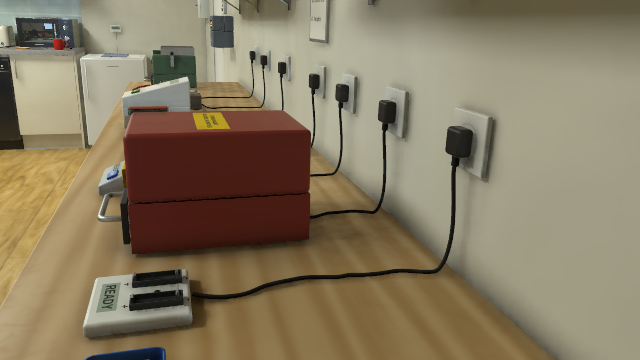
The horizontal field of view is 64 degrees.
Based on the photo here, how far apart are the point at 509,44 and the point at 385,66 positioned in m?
0.38

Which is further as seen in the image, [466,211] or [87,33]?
[87,33]

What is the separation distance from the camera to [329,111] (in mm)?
1352

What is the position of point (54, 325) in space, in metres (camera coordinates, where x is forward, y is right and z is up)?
(0.601, -0.312, -0.171)

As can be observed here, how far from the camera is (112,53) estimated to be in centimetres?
507.7

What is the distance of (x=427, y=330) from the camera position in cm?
61.6

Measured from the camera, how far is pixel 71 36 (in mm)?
4718

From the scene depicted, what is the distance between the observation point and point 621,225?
0.48 metres

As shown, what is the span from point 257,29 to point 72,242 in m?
1.73

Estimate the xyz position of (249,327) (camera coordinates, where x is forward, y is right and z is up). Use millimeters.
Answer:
(610, -84, -176)

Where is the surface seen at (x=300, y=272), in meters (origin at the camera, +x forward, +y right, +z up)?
(0.749, -0.029, -0.136)

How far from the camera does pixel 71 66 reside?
4.62 metres

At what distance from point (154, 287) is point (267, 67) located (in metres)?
1.57

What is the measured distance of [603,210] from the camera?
503mm

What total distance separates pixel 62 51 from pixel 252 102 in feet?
10.09

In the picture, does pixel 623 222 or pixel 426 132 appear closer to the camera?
pixel 623 222

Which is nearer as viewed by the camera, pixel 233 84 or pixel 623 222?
pixel 623 222

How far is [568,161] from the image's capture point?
1.785 feet

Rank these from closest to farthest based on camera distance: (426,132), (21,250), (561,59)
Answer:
(561,59), (426,132), (21,250)

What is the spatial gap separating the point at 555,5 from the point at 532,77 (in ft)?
0.27

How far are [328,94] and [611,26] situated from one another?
91.0 cm

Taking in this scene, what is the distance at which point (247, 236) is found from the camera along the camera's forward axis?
0.82 metres

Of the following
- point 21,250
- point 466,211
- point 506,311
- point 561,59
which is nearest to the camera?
point 561,59
